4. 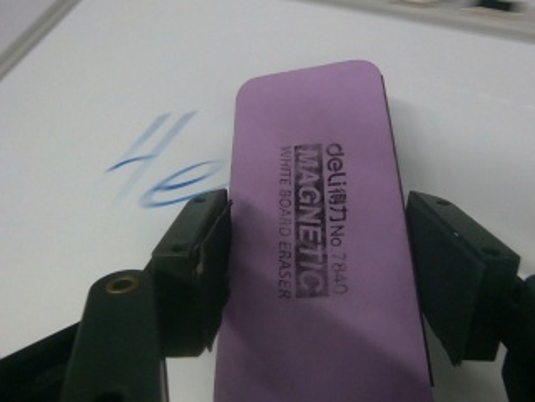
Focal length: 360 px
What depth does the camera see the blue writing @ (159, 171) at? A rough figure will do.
~159 mm
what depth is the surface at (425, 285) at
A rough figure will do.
~82 mm
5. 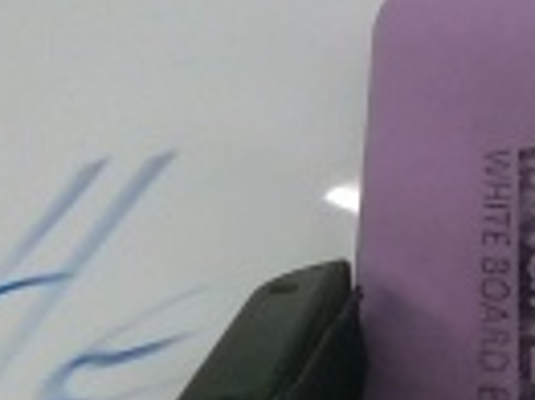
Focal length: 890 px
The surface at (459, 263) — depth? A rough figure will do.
~91 mm
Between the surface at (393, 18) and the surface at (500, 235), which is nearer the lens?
the surface at (500, 235)
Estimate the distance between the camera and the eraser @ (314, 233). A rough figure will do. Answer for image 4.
~86 mm
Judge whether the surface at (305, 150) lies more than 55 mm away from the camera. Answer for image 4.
yes
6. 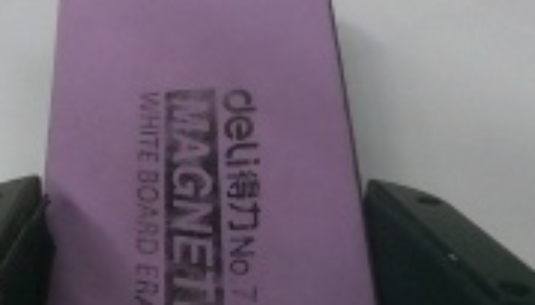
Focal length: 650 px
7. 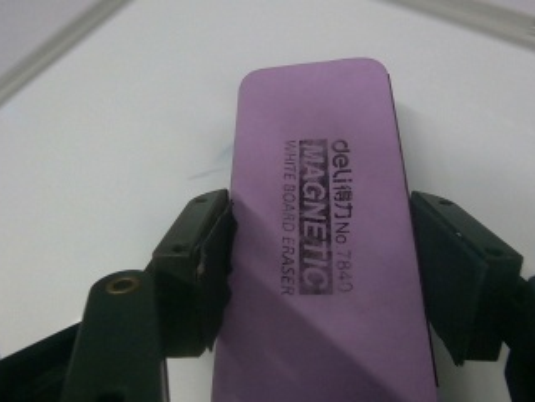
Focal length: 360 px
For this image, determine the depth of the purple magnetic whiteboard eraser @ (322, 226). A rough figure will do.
~85 mm
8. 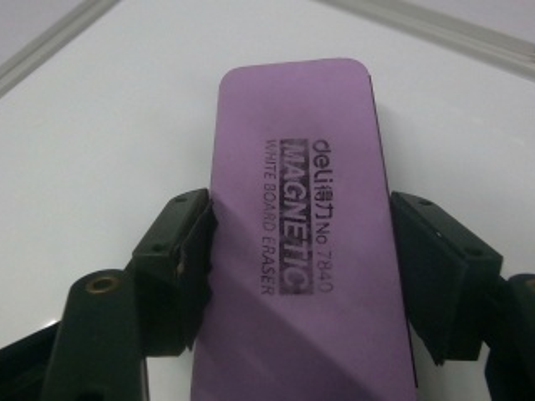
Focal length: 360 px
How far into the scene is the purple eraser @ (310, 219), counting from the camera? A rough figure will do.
~86 mm
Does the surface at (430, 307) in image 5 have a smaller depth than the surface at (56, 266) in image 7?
yes
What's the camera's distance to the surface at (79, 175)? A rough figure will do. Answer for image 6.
~90 mm
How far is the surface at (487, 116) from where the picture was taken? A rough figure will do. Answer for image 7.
~134 mm
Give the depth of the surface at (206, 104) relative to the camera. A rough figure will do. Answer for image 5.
~173 mm
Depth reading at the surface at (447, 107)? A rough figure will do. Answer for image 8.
~143 mm
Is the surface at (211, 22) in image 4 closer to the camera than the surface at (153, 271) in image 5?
no
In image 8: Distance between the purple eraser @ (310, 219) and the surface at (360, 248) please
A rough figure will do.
~13 mm
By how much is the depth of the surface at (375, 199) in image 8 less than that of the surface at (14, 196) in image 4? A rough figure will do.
89 mm
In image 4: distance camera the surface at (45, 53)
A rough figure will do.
~222 mm
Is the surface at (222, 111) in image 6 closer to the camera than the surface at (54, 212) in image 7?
yes
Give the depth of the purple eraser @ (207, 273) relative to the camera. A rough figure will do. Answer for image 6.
~84 mm
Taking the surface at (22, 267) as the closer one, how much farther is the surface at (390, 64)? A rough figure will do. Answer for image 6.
~74 mm
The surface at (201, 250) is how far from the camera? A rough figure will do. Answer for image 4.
~73 mm
